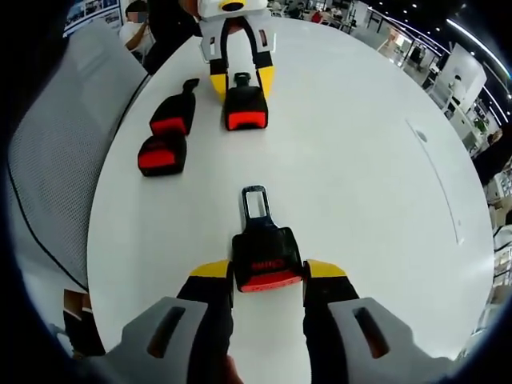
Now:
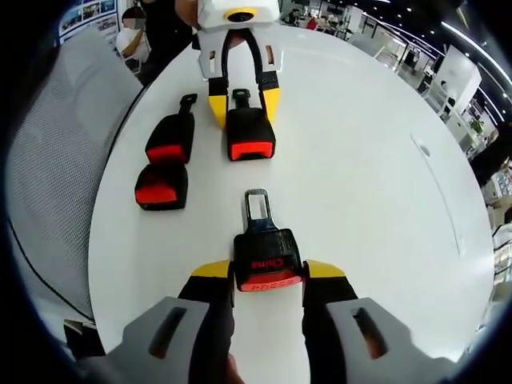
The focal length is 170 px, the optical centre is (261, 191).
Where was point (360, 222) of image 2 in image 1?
[352, 193]
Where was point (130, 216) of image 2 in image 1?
[132, 184]
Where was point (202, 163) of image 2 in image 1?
[201, 136]
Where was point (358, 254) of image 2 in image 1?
[350, 223]
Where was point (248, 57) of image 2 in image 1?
[246, 43]
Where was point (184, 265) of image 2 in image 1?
[178, 225]
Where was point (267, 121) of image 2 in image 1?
[262, 96]
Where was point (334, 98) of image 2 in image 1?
[330, 82]
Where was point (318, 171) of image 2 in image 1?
[311, 144]
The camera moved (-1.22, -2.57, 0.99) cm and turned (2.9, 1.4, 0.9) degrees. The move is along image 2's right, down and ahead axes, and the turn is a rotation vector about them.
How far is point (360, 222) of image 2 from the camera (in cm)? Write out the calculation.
Same point in image 1: (352, 193)
Lens distortion: too large to triangulate
Estimated depth ≈ 17.1 cm
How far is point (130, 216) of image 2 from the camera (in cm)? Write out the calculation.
Same point in image 1: (132, 184)
Lens distortion: too large to triangulate
Estimated depth ≈ 14.5 cm
